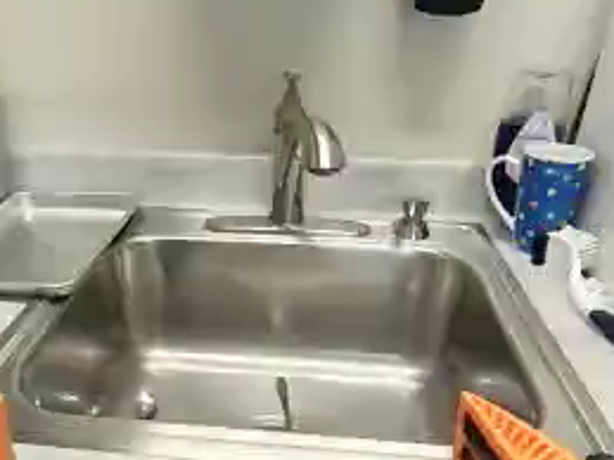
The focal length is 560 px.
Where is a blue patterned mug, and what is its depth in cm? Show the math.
Position in the image: (555, 169)
Edge pixels: (524, 147), (569, 222)
Apparent span = √((569 - 524)² + (222 - 147)²) = 87 px
True span ≈ 11.3 cm
Depth = focal length · true span / apparent span = 560 · 11.3 / 87 = 72.7 cm
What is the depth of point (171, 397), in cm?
81.8
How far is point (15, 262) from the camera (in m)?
0.759
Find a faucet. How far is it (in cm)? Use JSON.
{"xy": [309, 145], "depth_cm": 69.7}
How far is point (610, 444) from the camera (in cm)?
46.8
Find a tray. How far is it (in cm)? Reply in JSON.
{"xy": [34, 245], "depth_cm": 80.4}
